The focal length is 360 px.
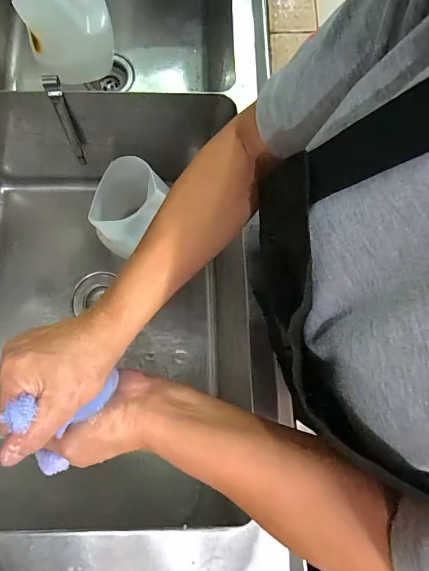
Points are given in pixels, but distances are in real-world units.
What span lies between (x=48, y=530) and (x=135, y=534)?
91mm

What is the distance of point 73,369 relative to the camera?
0.25 metres

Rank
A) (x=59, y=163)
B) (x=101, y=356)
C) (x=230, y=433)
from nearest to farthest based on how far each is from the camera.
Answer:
(x=101, y=356)
(x=230, y=433)
(x=59, y=163)

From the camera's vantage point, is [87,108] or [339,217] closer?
[339,217]

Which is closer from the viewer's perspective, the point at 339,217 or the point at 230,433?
the point at 339,217

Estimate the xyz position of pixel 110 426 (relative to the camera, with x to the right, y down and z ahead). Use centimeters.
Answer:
(-8.2, 10.6, 28.8)

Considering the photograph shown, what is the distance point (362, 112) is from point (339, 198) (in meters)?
0.05

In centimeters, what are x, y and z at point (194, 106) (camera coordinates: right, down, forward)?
(-3.0, -25.4, 48.4)

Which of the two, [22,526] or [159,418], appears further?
[22,526]

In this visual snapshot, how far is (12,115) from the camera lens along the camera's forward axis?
0.48 m

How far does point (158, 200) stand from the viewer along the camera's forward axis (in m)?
0.49

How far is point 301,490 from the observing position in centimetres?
27.4

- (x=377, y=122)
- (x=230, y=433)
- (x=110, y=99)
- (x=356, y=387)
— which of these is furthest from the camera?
(x=110, y=99)

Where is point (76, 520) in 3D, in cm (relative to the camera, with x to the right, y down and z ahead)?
(-15.3, 25.0, 40.9)

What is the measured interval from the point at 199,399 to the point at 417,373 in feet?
0.58

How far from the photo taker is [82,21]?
2.011ft

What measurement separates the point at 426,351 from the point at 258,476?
157 mm

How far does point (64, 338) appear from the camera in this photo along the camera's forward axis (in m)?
0.26

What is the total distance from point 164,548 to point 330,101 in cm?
44.9

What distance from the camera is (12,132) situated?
0.53 meters

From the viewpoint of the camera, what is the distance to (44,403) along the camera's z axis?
0.791 feet

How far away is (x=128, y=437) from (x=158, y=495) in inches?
7.93

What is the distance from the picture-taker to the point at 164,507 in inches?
17.16
